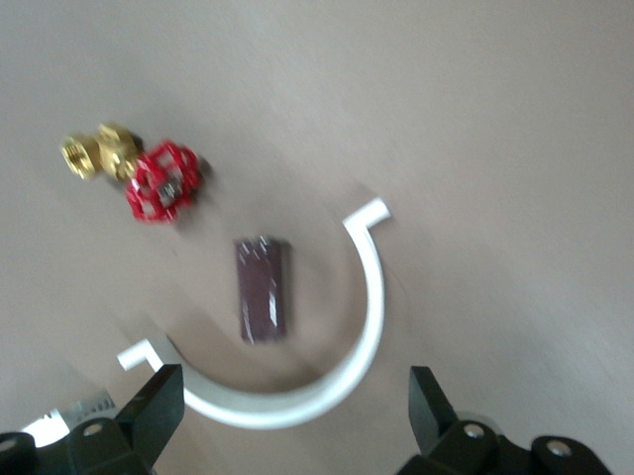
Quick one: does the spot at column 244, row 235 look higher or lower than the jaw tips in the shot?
The spot at column 244, row 235 is higher in the shot.
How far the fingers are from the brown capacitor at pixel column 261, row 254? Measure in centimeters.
8.5 centimetres from the fingertips.
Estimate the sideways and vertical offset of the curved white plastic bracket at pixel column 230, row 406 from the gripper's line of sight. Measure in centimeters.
The offset is 4.8 centimetres left and 5.1 centimetres down.
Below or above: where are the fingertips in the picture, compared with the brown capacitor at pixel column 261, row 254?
The fingertips appear below the brown capacitor at pixel column 261, row 254 in the picture.
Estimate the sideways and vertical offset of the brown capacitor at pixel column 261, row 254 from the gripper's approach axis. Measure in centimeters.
In the gripper's own frame, pointing the fingers straight at the brown capacitor at pixel column 261, row 254 calls for a shift of 2.4 centimetres left and 4.9 centimetres up.
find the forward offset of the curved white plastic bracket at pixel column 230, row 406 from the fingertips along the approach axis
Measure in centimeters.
Approximately 7.9 centimetres.
